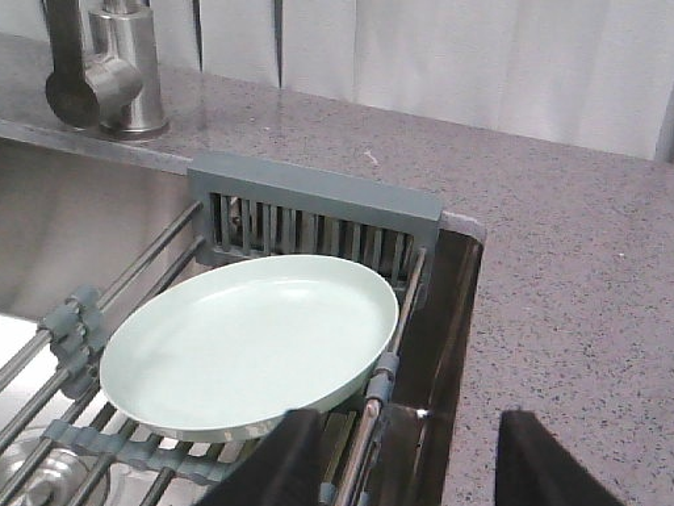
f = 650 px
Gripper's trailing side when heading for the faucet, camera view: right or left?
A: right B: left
A
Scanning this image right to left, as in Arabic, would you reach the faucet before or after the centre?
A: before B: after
B
